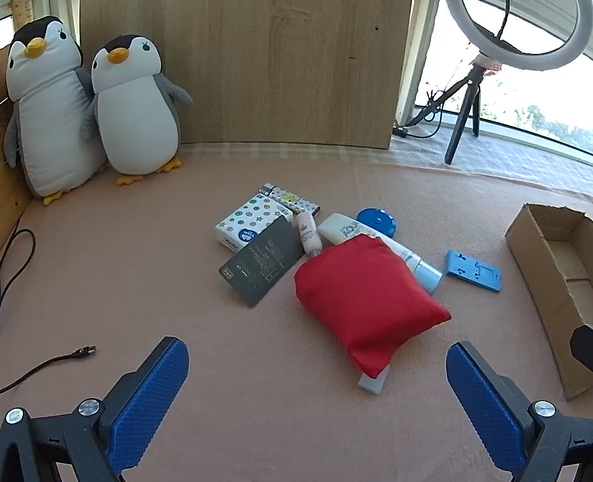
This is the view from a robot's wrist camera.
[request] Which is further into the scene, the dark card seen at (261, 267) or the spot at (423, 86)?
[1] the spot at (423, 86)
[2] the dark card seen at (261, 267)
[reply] 1
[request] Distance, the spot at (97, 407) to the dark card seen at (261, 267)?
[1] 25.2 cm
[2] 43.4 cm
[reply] 1
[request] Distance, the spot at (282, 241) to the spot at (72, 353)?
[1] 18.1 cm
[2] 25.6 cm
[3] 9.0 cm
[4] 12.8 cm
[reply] 2
